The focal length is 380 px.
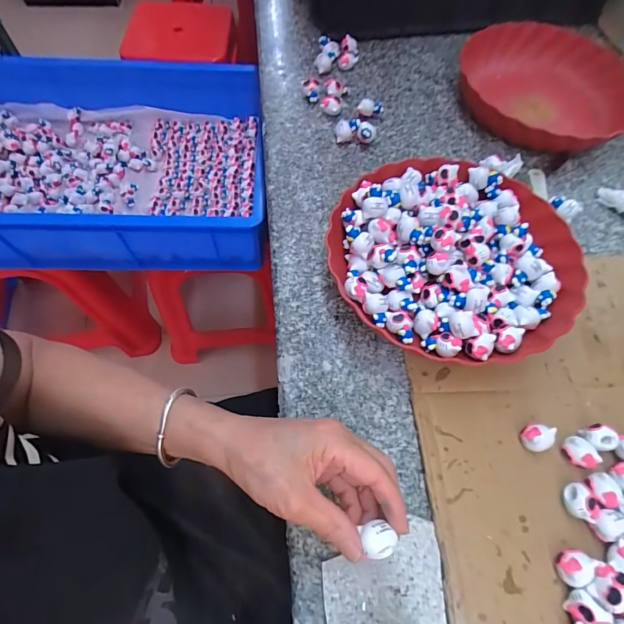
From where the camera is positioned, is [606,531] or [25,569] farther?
[606,531]

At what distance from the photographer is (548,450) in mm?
325

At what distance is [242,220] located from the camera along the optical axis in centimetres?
56.6

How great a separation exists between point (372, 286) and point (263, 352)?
708 millimetres

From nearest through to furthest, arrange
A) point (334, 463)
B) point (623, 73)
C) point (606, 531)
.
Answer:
1. point (334, 463)
2. point (606, 531)
3. point (623, 73)

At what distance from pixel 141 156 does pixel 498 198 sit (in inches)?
27.34

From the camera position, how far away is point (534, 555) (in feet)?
0.960

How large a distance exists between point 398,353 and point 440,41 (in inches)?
20.66

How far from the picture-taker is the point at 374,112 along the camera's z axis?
50.3 cm

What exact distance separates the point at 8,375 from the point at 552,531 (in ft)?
1.445

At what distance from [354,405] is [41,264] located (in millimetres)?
636

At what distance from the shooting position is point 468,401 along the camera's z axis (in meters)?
0.348

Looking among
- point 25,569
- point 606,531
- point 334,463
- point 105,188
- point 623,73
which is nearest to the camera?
point 25,569

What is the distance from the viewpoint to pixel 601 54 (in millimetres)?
518

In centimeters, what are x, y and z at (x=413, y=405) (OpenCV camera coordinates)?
(9.2, 8.5, 34.4)

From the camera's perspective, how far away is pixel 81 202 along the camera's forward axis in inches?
28.10

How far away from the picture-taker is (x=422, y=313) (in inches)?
14.19

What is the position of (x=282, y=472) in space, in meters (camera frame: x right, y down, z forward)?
(-0.019, 0.103, 0.242)

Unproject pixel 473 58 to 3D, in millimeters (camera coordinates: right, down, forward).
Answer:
(229, -358, 534)

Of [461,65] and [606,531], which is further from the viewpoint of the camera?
[461,65]

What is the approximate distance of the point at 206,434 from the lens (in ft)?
0.877

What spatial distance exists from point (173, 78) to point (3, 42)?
49.03 inches

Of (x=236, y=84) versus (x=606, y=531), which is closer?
(x=606, y=531)
